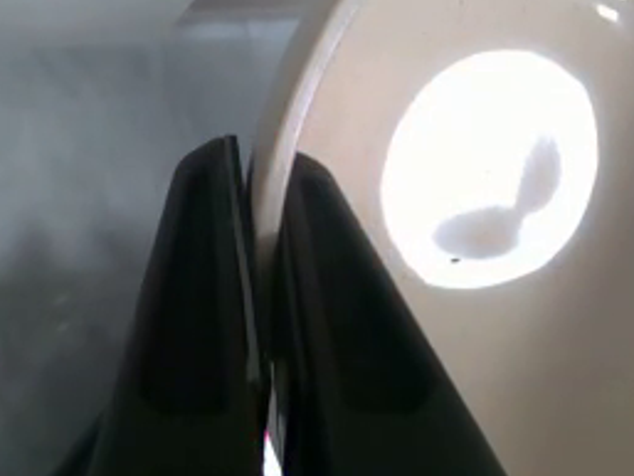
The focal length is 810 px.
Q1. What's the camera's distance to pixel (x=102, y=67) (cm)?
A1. 77 centimetres

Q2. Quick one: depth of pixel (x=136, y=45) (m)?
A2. 0.78 metres

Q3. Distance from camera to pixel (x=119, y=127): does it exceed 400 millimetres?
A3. yes

